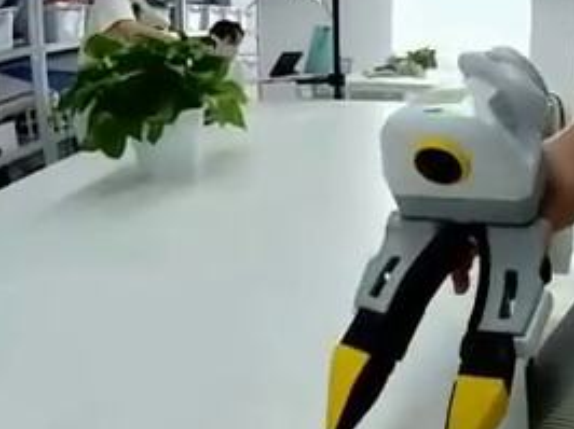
### Does the point at (475, 106) fall at a range of less than 0.43 metres from the camera? True or false?
true

### Does the point at (67, 305) fall at a range of less than 0.8 metres from the camera? True or false?
true

### Does the point at (158, 248) fall at a range of less than 0.73 metres from the camera? True or false?
true

### Does the point at (35, 3) fall at a range of less than 3 metres from the camera? True or false?
true

### Does the point at (201, 16) fall at a range of less than 2 metres from the camera? True or false?
false

